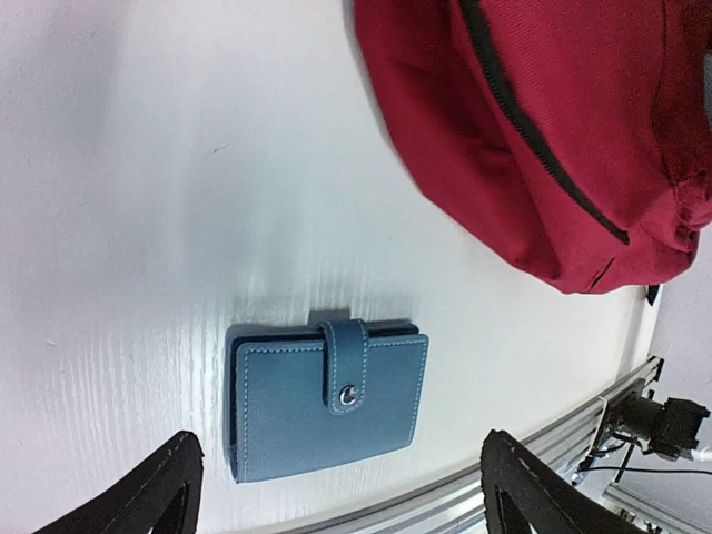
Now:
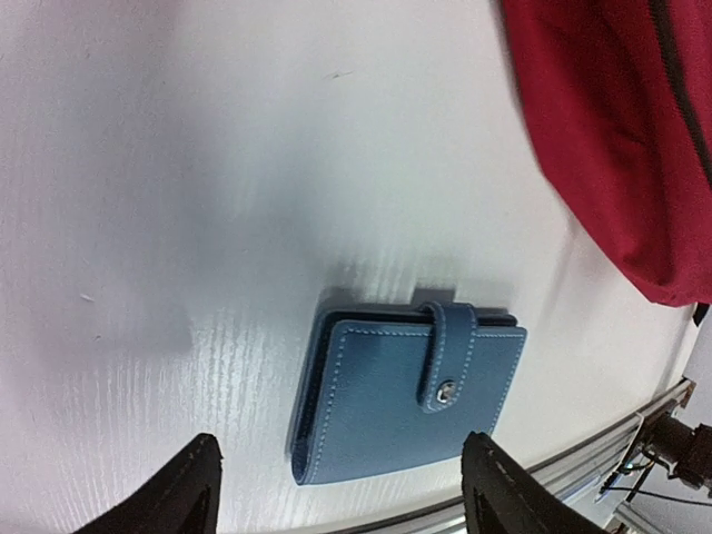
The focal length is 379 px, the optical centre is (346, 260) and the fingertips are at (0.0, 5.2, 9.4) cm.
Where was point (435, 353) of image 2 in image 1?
[330, 363]
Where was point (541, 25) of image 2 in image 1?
[395, 64]
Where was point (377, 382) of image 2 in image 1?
[283, 392]
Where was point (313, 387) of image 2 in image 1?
[232, 399]
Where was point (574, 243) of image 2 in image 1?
[476, 250]
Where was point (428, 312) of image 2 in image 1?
[321, 329]
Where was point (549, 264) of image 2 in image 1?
[448, 273]
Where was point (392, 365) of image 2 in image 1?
[294, 376]
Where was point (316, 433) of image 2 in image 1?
[239, 437]
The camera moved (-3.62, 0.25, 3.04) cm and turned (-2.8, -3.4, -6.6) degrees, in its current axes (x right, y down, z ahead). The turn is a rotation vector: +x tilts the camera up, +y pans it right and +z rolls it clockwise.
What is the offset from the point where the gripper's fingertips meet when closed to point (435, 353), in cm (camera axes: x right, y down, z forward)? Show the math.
Same point in image 1: (330, 363)
Lens distortion: small
Without the rotation = (330, 363) rotated by (2.8, 3.4, 6.6) degrees = (342, 342)
Disparity in x = 342 - 435 = -93 px
Pixels from centre = 342 - 346 = -4 px
Depth = (focal length * move right - pixels from centre * move ahead) / disparity = (379 * (-3.62) - (-4) * 3.04) / (-93) = (-1371.98 - (-12.16)) / (-93) = -1359.82 / (-93) = 14.6 cm
Right of the camera: about 3.6 cm
Down from the camera: about 3.7 cm
Offset = (right, down, depth) - fingertips = (3.6, 3.7, 14.6) - (0.0, 5.2, 9.4) = (3.6, -1.5, 5.2) cm
Is that point where the fingertips would close? no
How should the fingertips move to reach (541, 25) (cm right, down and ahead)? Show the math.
Same point in image 1: (395, 64)
Lens distortion: too large to triangulate
Depth by eye: about 12.0 cm
Right of the camera: about 8.0 cm
Down from the camera: about -9.6 cm
Offset = (right, down, depth) - fingertips = (8.0, -9.6, 12.0) - (0.0, 5.2, 9.4) = (8.0, -14.8, 2.6) cm
Is that point where the fingertips would close? no
